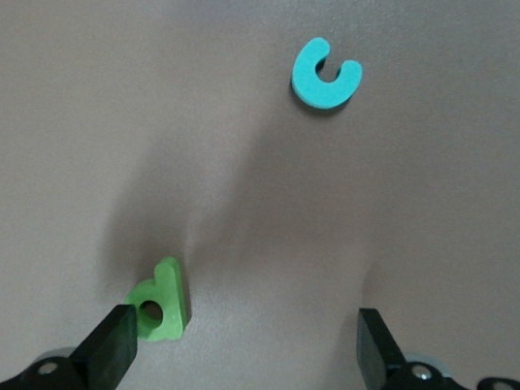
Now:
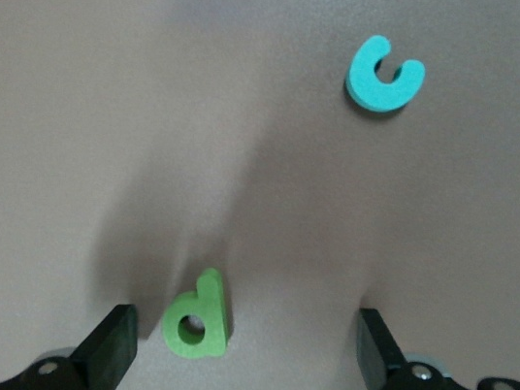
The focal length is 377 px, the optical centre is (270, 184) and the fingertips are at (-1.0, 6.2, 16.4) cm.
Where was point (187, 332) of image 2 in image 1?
[147, 317]
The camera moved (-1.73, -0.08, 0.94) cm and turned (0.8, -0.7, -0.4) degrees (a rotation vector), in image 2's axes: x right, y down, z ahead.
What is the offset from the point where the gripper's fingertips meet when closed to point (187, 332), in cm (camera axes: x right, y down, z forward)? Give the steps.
In image 1: (147, 317)
Lens distortion: small
With the camera's turn undone = (147, 317) rotated by (-0.8, 0.7, 0.4) degrees = (151, 322)
Parallax in x = 151 − 187 = -36 px
Pixels from centre = 151 − 270 = -119 px
Depth = (focal length × move right − pixels from centre × move ahead) / parallax = (377 × (-1.73) − (-119) × 0.94) / (-36) = (-652.21 − (-111.86)) / (-36) = -540.35 / (-36) = 15.0 cm
Right of the camera = (x − centre x) × depth / focal length = (187 − 270) × 15.0 / 377 = -3.3 cm
Down from the camera = (y − centre y) × depth / focal length = (332 − 184) × 15.0 / 377 = 5.9 cm
From the fingertips = (right, down, depth) − fingertips = (-3.3, 5.9, 15.0) − (-1.0, 6.2, 16.4) = (-2.3, -0.3, -1.4) cm
Would the fingertips close on that exact spot? maybe
